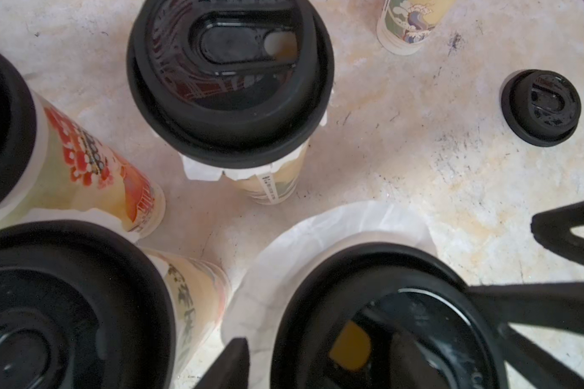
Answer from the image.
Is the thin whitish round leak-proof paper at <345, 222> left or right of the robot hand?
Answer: Easy: right.
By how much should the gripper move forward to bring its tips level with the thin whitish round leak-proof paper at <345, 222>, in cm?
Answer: Approx. 2.8cm.
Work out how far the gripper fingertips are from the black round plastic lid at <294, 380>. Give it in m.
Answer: I'd put it at 0.012m.
